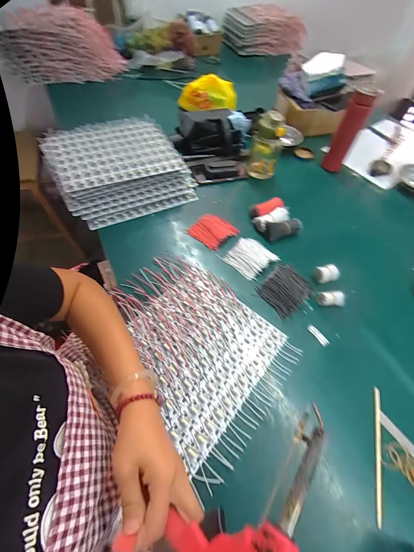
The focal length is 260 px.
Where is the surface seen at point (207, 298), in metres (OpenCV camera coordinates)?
(0.000, 0.046, 0.546)

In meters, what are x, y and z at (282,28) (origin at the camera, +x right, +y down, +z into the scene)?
(0.366, -1.207, 1.279)

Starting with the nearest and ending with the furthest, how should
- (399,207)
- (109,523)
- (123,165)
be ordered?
1. (109,523)
2. (123,165)
3. (399,207)

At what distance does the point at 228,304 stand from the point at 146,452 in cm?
32.1

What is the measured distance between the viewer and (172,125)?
1.12 metres

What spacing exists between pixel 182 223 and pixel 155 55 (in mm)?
854

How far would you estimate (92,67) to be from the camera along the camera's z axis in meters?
1.00

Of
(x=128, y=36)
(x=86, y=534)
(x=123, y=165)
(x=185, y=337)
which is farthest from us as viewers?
(x=128, y=36)

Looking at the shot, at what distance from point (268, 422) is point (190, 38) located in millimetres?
1360

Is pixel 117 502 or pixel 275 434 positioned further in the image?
pixel 275 434

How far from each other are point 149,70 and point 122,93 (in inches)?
5.68

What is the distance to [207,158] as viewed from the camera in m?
0.81

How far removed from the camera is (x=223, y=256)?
24.33 inches

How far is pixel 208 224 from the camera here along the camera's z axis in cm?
65.5

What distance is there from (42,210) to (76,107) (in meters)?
0.45

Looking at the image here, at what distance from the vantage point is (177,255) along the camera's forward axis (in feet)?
1.98

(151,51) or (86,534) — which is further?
(151,51)

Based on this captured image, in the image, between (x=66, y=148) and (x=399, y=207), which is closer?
(x=66, y=148)

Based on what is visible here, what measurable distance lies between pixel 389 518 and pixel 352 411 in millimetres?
137

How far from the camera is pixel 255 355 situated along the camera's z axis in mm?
490

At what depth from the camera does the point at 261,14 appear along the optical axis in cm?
122.4

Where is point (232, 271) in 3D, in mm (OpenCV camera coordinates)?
(59, -10, 599)

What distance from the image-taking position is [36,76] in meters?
0.97
